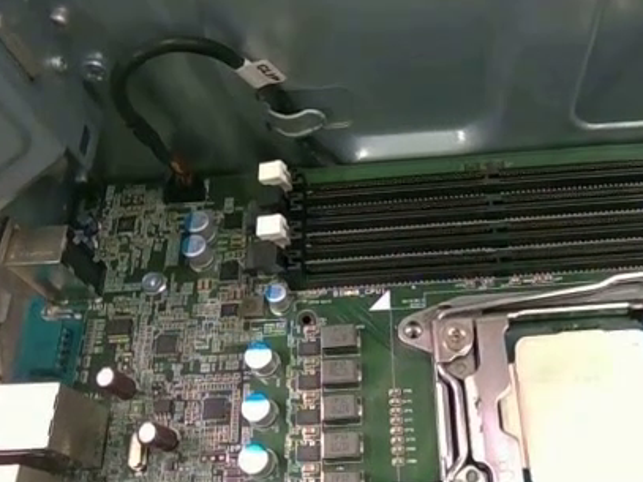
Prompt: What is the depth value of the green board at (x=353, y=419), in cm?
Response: I'd say 17cm.

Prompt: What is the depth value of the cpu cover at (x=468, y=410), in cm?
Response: I'd say 17cm.

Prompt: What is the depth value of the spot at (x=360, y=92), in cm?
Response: I'd say 19cm.

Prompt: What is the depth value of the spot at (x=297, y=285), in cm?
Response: I'd say 19cm.

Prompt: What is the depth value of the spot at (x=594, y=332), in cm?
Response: I'd say 17cm.

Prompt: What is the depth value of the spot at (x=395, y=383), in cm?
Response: I'd say 18cm.

